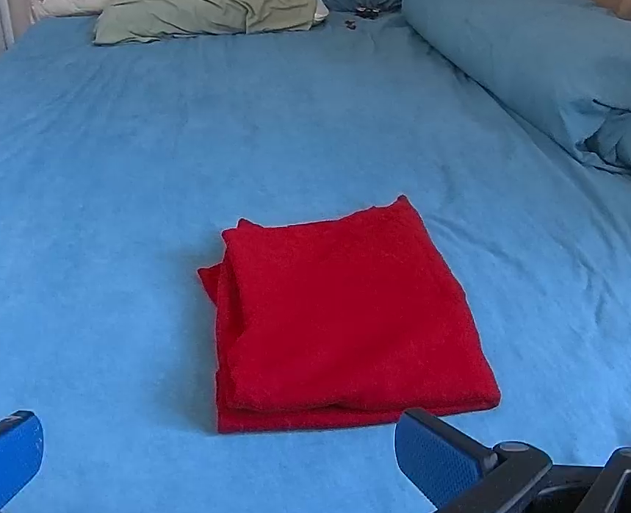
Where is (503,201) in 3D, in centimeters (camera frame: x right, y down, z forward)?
(22.6, -6.7, 62.6)

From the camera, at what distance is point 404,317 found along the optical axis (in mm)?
422

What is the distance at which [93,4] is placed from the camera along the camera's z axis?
1.424m

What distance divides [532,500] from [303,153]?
2.128 ft

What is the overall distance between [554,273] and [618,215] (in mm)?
183

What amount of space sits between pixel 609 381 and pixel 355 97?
0.626 meters

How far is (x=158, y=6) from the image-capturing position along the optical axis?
121.6 cm

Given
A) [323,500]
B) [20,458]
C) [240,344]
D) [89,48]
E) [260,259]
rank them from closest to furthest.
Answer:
[20,458] < [323,500] < [240,344] < [260,259] < [89,48]

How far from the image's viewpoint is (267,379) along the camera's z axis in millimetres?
361

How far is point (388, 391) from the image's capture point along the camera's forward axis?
14.31 inches

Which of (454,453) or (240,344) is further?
(240,344)

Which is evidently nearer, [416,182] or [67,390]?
[67,390]

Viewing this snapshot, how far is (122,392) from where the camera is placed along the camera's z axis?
37.4cm

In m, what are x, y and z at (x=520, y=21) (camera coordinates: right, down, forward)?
(0.358, -0.392, 0.817)

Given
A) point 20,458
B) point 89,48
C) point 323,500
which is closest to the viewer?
point 20,458

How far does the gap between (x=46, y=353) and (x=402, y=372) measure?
0.914 ft

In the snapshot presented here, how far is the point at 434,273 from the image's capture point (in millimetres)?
471

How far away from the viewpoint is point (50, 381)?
37.4 centimetres

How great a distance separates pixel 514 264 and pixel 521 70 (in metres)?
0.416

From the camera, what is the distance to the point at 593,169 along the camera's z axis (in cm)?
69.4

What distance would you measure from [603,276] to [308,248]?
0.314 m

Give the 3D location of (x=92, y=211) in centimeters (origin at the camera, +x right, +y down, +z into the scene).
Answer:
(-24.8, -5.3, 57.7)

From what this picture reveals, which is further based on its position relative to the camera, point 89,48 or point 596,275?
point 89,48
